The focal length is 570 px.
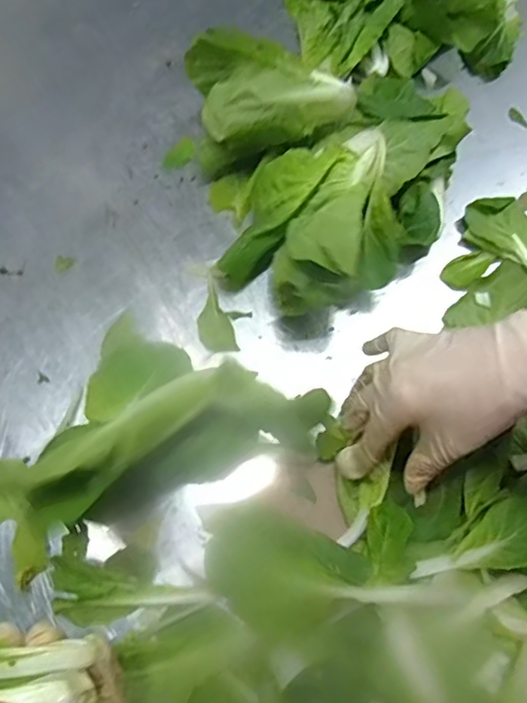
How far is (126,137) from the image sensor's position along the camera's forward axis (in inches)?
21.59

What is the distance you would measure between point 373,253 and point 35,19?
44.0 centimetres

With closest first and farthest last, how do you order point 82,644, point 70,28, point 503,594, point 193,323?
point 82,644, point 503,594, point 193,323, point 70,28

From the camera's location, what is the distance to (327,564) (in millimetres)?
397

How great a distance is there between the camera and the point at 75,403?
462 mm

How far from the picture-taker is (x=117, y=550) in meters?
0.42

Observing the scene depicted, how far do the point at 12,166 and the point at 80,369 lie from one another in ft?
0.72

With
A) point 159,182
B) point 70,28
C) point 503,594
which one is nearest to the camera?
point 503,594

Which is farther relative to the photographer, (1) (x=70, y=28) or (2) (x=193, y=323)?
(1) (x=70, y=28)

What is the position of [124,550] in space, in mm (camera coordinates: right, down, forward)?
(-103, 147, 419)

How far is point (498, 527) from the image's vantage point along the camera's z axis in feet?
1.31

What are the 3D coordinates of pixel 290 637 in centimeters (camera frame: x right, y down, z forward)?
(1.9, 19.7, 38.9)

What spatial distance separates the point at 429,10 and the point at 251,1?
0.625ft

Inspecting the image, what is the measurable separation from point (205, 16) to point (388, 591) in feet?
1.92

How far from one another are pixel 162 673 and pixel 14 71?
22.15 inches

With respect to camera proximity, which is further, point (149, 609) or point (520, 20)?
point (520, 20)

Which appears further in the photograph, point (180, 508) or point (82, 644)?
point (180, 508)

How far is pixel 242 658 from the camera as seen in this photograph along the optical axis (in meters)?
0.39

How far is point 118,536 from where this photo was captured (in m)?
0.42

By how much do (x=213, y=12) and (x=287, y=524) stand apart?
53.1 cm

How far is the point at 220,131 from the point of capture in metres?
0.49

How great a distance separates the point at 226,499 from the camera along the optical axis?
43.3 centimetres

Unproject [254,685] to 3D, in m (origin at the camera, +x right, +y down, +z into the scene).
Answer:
(-0.006, 0.224, 0.379)
